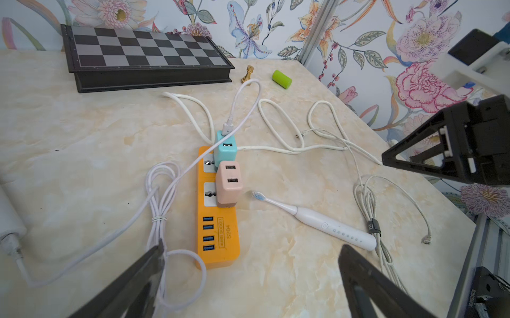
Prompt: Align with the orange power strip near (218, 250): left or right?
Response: Left, I think.

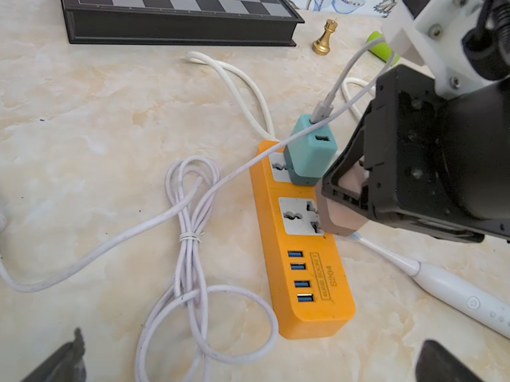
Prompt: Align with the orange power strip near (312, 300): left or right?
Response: Right, I think.

